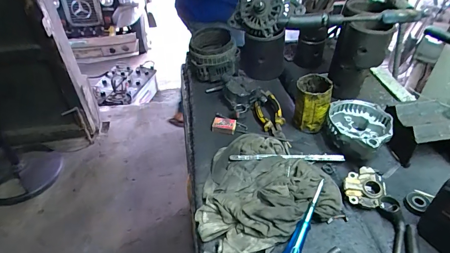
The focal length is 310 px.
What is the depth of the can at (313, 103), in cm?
68.3
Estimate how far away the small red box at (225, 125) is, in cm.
72.4
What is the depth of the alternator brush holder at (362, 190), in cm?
56.0
